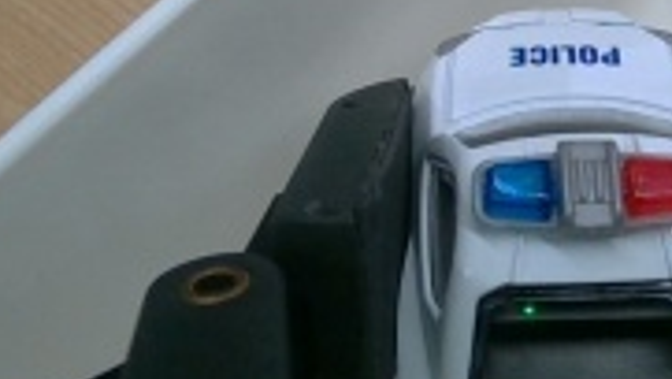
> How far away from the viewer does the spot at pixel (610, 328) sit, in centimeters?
Approximately 8.0 cm
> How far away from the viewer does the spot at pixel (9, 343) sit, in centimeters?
Approximately 10.9 cm
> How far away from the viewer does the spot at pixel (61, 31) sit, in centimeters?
Approximately 21.6 cm
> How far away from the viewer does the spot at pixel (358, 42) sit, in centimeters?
Approximately 12.1 cm
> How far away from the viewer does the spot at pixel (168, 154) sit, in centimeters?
Approximately 10.8 cm
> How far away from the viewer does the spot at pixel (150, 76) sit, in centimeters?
Approximately 9.8 cm
